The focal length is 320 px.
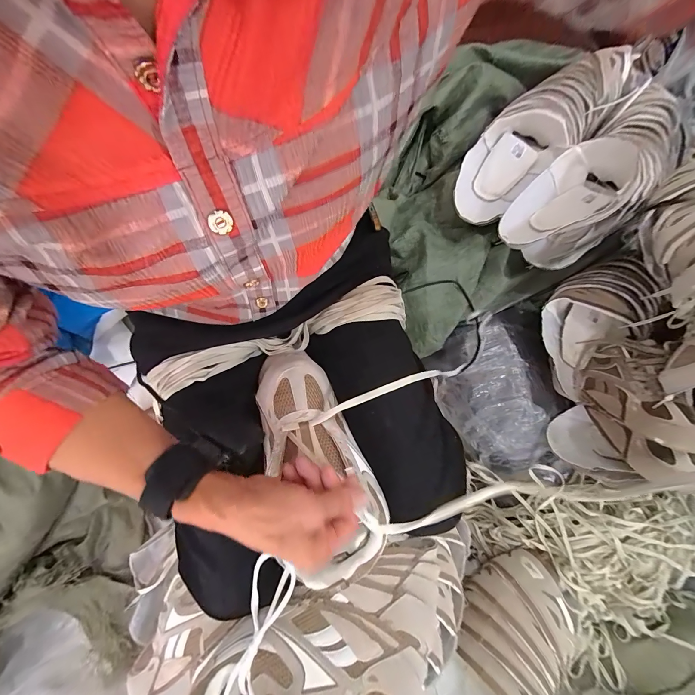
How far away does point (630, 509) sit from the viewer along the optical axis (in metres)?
0.590

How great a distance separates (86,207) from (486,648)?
0.804 meters

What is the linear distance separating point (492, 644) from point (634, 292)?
0.691 m

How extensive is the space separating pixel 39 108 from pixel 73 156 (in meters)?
0.018

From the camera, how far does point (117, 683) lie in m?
0.590

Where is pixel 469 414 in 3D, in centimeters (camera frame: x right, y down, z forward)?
(25.9, 14.3, 67.6)

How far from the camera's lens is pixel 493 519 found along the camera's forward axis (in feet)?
2.265

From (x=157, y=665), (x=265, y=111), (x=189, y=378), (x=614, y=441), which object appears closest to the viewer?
(x=265, y=111)

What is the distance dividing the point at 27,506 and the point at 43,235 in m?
0.599

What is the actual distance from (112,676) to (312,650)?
0.595 metres

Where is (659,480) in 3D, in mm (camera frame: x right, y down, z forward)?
(486, 208, 496)

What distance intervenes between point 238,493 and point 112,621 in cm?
67.0

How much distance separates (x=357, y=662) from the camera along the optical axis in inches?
12.90

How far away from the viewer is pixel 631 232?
62.6 centimetres

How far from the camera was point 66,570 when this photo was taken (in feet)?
1.920

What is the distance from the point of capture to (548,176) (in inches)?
23.74

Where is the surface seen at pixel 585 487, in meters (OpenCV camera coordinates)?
(0.462, 0.271, 0.616)

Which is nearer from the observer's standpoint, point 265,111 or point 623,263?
point 265,111

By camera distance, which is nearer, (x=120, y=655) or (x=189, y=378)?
(x=189, y=378)

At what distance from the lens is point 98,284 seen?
176mm

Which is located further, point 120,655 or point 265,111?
point 120,655

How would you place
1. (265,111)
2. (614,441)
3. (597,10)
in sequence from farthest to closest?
(614,441)
(597,10)
(265,111)

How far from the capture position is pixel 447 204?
704 millimetres
